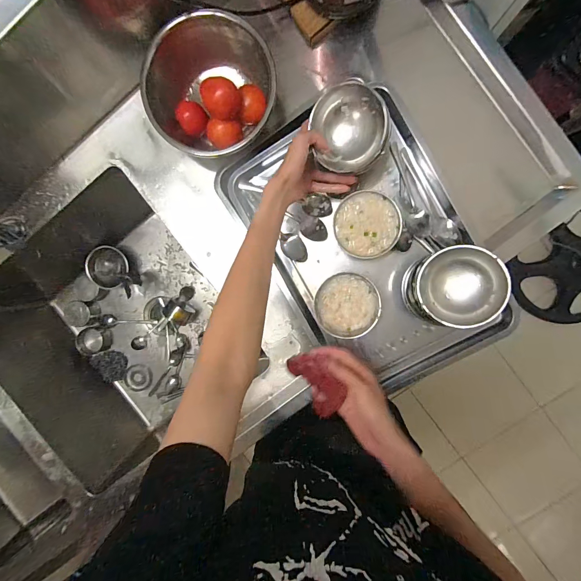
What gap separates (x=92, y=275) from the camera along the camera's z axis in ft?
2.992

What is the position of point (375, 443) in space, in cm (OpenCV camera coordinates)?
(10.8, 19.5, 40.8)

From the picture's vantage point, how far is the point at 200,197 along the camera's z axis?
62.8 centimetres

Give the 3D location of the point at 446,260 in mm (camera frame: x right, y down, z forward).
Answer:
(228, -44, 467)

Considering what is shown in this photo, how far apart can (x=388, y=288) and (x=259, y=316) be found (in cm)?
29.7

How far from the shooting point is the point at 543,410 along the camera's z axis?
5.056 feet

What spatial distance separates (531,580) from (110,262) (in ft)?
8.233

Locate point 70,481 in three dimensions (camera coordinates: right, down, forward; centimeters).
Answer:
(-50.7, 43.9, 73.6)

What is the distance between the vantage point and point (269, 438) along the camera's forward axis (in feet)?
2.114

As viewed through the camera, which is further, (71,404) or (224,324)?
(71,404)

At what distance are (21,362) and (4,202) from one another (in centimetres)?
47.3

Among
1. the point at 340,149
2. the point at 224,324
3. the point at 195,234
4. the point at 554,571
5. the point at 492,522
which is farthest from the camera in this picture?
the point at 554,571

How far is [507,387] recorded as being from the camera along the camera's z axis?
1.604 metres

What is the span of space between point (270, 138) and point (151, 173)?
0.783 feet

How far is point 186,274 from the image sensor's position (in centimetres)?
92.8

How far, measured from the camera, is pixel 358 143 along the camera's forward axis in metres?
0.484

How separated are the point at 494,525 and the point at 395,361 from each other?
4.987 ft

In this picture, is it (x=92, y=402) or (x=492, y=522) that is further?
(x=492, y=522)

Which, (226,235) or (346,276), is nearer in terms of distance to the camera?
(346,276)

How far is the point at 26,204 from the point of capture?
68.2 cm

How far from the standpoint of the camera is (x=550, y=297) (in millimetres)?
1372

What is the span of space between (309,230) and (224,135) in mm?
222

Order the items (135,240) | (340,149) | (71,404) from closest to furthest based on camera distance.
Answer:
(340,149) < (135,240) < (71,404)
